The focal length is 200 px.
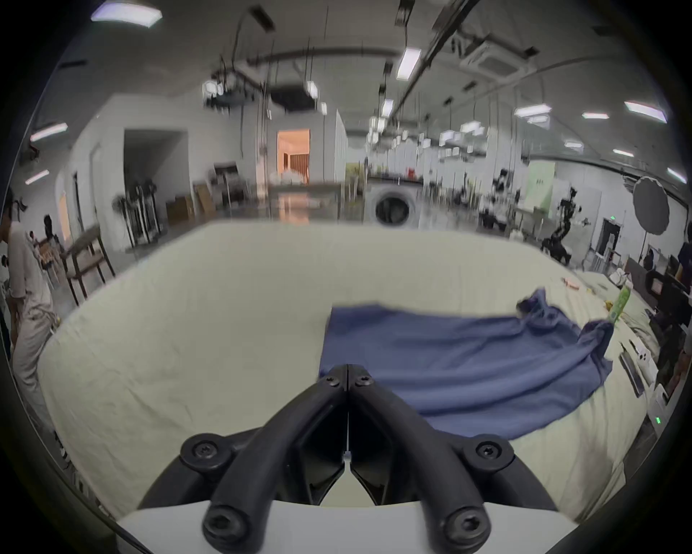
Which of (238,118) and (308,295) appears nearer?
(308,295)

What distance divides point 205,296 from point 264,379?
257mm

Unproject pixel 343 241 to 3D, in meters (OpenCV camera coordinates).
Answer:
(-0.010, -0.124, 0.695)

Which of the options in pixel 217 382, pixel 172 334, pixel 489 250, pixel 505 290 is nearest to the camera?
pixel 217 382

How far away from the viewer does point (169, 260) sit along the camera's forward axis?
501 millimetres

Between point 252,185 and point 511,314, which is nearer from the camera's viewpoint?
point 511,314

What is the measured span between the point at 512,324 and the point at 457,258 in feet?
1.127

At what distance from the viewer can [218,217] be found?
150.55 inches

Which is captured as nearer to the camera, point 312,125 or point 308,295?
point 308,295

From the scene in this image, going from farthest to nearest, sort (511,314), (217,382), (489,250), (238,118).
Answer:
(238,118)
(489,250)
(511,314)
(217,382)

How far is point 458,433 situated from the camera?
16.5 centimetres

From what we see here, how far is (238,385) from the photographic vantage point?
0.212 metres

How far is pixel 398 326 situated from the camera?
318 millimetres

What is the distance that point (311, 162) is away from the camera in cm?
585.3

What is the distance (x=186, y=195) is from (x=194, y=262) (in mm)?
4946

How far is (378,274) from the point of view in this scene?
494mm

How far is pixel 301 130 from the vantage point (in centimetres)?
535.9

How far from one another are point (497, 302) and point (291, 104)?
6714 mm

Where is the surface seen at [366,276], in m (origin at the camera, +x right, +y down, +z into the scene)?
(0.048, -0.002, 0.480)

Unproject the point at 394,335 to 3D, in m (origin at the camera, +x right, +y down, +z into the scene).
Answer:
(0.074, 0.090, 0.304)

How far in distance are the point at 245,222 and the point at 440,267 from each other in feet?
2.924

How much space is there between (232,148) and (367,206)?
18.759 feet

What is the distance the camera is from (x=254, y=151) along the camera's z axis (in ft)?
16.405
